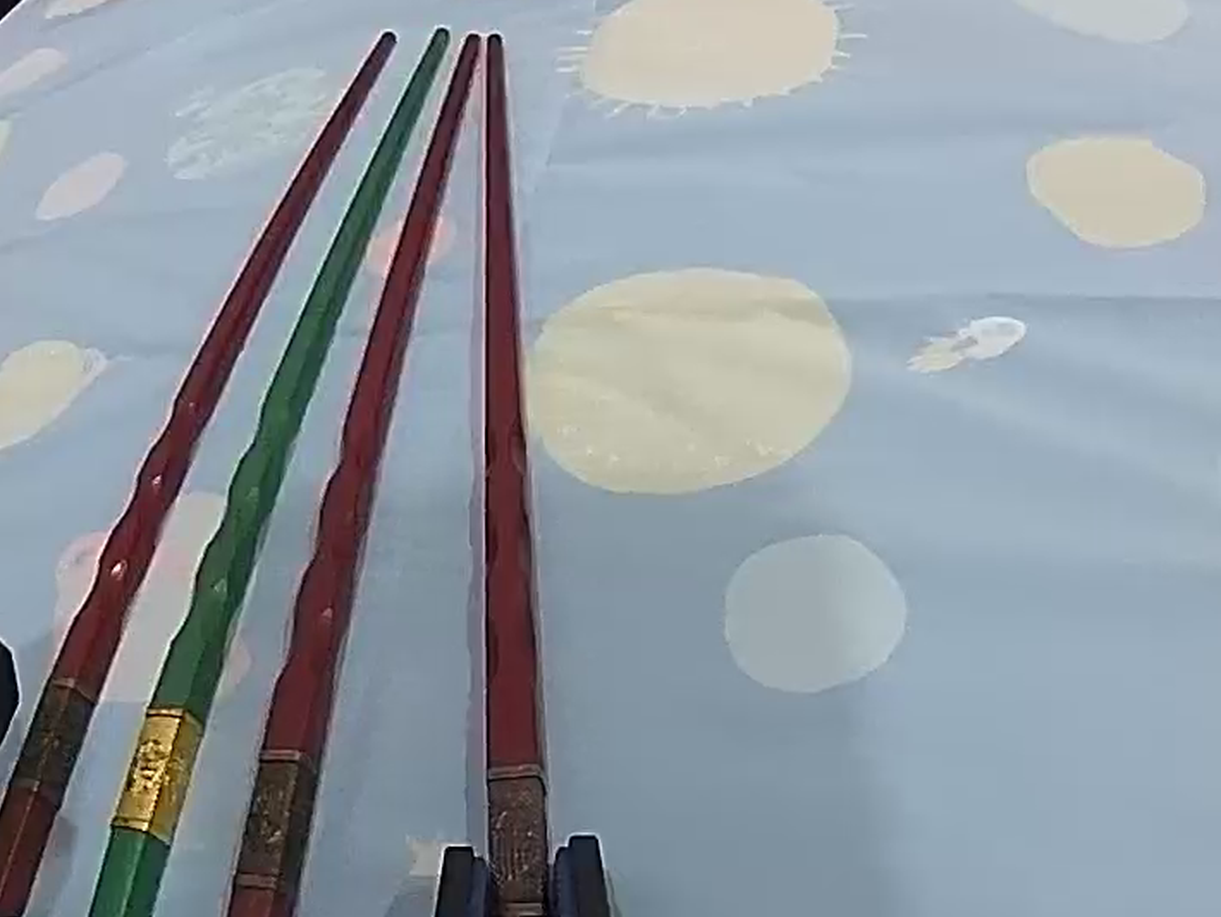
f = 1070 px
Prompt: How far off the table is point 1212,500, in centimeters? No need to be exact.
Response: 0

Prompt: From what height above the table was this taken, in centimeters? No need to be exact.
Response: 12

